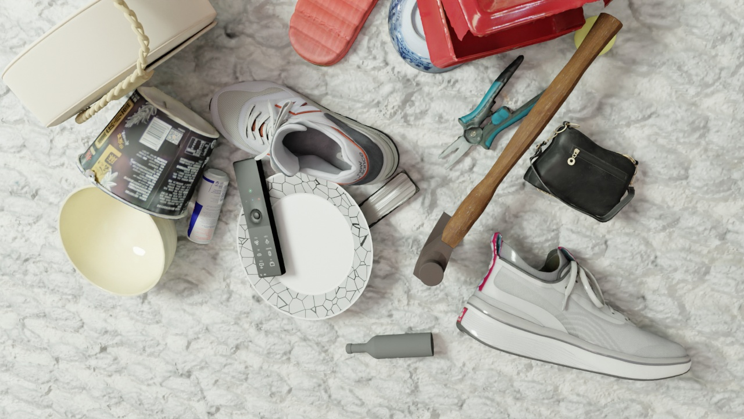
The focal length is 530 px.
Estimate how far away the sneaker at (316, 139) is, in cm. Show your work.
Edges: (214, 94), (390, 177)
True span across the line of sight: about 21.6 cm
Span in pixels = sqrt((390 - 214)^2 + (177 - 94)^2) = 195 px
Distance from the camera = focal length * true span / span in pixels = 530 * 21.6 / 195 = 58.7 cm
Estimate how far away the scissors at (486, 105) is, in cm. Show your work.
Edges: (522, 55), (445, 168)
True span across the line of sight: about 15.3 cm
Span in pixels = sqrt((522 - 445)^2 + (168 - 55)^2) = 137 px
Distance from the camera = focal length * true span / span in pixels = 530 * 15.3 / 137 = 59.2 cm
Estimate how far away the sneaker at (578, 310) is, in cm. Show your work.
Edges: (464, 306), (690, 362)
True span across the line of sight: about 26.4 cm
Span in pixels = sqrt((690 - 464)^2 + (362 - 306)^2) = 233 px
Distance from the camera = focal length * true span / span in pixels = 530 * 26.4 / 233 = 60.1 cm
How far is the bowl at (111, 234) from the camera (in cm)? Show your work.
Edges: (59, 212), (172, 262)
True span across the line of sight: about 15.8 cm
Span in pixels = sqrt((172 - 59)^2 + (262 - 212)^2) = 124 px
Distance from the camera = focal length * true span / span in pixels = 530 * 15.8 / 124 = 67.5 cm
